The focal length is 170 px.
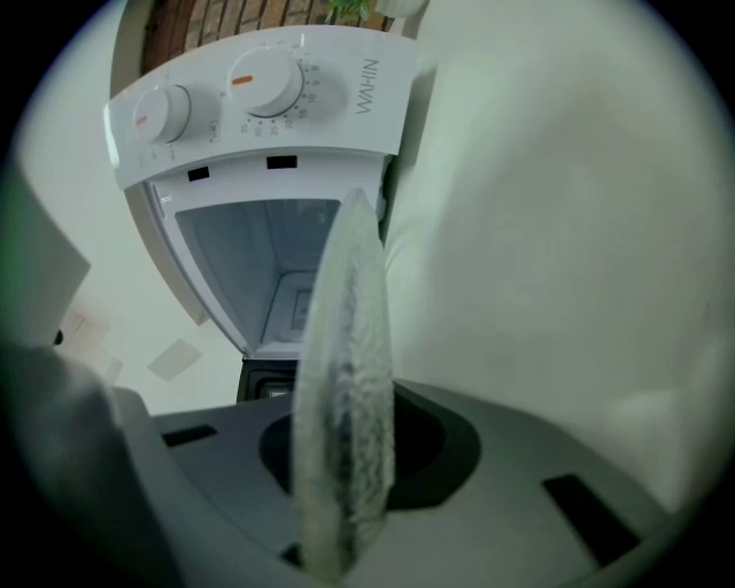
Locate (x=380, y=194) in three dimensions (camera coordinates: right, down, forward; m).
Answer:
(0.008, -0.096, 0.157)

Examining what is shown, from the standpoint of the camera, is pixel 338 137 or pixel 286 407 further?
pixel 338 137

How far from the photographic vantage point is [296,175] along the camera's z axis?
122 millimetres

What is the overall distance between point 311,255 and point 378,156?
407 millimetres

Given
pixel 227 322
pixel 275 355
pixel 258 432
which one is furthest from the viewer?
pixel 275 355

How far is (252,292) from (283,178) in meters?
0.27

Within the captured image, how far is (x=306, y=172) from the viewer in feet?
0.40

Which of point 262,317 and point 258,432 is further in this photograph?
point 262,317

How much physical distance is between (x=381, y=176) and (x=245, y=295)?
0.30 metres

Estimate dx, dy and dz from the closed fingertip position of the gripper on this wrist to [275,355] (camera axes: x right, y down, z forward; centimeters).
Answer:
(-19.4, 7.7, 21.0)

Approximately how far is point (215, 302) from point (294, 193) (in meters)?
0.20

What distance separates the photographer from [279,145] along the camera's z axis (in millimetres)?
84

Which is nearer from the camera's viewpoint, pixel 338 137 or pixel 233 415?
pixel 233 415

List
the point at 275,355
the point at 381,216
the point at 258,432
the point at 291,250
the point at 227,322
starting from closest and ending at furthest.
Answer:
the point at 258,432 → the point at 381,216 → the point at 227,322 → the point at 275,355 → the point at 291,250

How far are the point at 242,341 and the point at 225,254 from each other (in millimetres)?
164

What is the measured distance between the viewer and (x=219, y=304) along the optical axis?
20.5cm

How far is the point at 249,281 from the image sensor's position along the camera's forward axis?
0.982ft

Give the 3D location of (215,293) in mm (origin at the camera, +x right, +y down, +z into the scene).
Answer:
(-221, 2, 194)

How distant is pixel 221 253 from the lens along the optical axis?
8.00 inches

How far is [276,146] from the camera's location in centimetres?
8.4

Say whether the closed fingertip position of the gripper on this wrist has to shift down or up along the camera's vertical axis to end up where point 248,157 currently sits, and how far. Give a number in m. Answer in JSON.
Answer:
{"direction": "up", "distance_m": 0.159}

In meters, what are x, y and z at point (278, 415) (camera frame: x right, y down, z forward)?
(-0.035, 0.046, 0.052)

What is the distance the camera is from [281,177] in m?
0.12

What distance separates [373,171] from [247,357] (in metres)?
0.39

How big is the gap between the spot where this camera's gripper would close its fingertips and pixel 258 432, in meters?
0.07

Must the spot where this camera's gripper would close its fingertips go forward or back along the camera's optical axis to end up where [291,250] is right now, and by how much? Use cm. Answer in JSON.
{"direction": "forward", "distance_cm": 35.3}

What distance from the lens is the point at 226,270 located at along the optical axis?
0.726 feet
